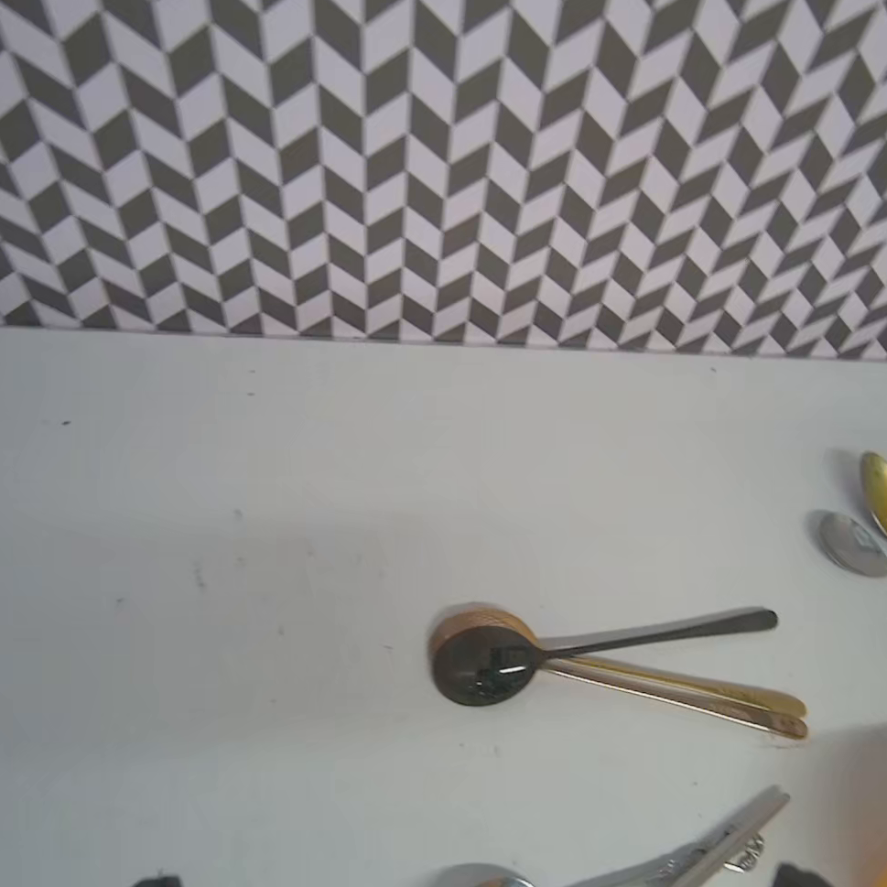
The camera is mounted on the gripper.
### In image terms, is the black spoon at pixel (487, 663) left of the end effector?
No

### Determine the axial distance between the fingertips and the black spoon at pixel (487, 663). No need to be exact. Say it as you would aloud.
Twenty centimetres

